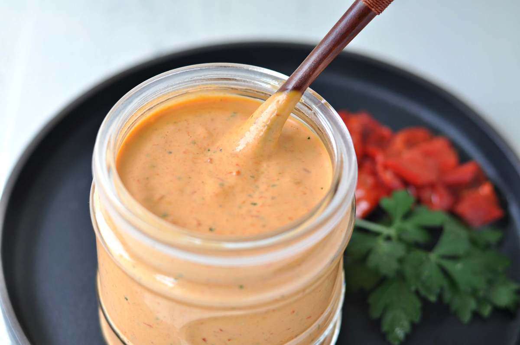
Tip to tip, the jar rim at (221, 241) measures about 3.0 inches.
